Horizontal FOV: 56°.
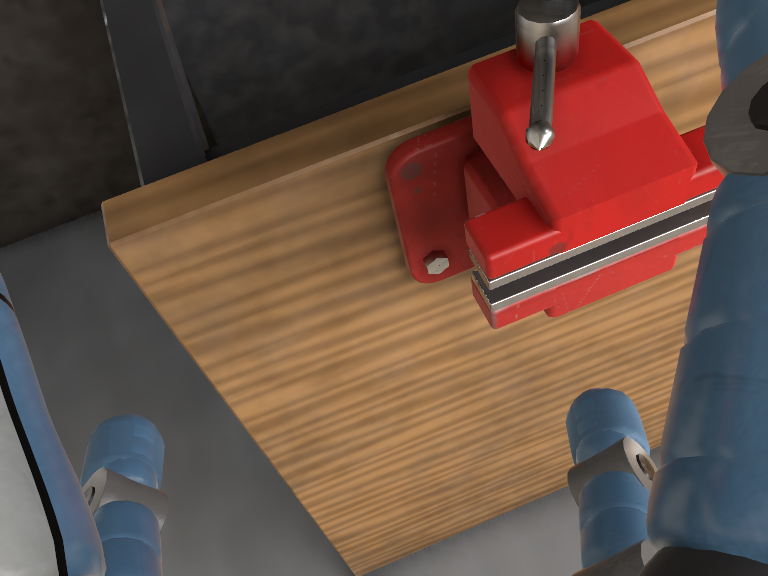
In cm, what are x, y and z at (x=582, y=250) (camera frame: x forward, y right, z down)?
(35.4, 9.7, -1.8)

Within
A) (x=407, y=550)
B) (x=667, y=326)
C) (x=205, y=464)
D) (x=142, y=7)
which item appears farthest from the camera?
(x=205, y=464)

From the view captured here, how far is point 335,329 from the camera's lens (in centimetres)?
54.7

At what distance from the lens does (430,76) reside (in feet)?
1.633

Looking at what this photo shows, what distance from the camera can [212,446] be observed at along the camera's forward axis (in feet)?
3.733

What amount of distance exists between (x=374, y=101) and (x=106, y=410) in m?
0.946

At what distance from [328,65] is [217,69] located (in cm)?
17.9

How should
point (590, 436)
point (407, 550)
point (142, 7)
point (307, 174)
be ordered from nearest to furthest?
point (590, 436), point (307, 174), point (142, 7), point (407, 550)

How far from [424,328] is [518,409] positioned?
23.0cm

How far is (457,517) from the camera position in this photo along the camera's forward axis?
947 millimetres

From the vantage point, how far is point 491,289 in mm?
351

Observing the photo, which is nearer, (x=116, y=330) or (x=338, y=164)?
(x=338, y=164)

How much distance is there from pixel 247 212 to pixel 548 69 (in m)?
0.195

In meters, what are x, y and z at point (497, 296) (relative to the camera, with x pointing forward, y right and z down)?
(0.364, 0.057, 0.004)

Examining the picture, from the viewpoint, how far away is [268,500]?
1.070 metres

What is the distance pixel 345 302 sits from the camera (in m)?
0.526

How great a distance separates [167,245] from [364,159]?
127 mm

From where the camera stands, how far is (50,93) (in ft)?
4.204

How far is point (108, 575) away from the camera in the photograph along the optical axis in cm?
11.7

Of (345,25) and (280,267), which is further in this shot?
(345,25)

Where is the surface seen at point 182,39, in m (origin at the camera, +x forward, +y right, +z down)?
(1.059, -0.294, -0.363)

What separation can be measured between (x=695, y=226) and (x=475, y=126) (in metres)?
0.125

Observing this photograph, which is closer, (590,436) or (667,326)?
(590,436)
